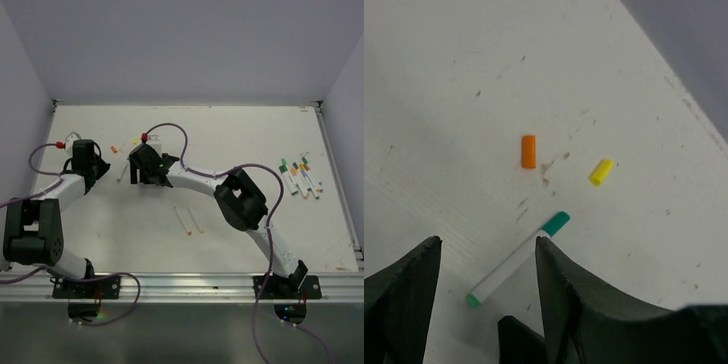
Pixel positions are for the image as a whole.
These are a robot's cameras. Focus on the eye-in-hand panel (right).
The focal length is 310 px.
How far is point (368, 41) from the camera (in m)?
0.235
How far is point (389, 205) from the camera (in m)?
0.234
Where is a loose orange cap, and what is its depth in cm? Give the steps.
Pixel: (528, 151)
Opposite edges: (529, 134), (529, 168)
Size in the image = 168 - 134 = 34 px
True size ≈ 3.2 cm
Distance from the camera = focal length * true size / size in the image = 310 * 3.2 / 34 = 29.2 cm
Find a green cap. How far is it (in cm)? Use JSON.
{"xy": [555, 224], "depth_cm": 29.8}
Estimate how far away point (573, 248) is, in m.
0.309
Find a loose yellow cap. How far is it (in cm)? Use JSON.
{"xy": [601, 171], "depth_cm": 32.4}
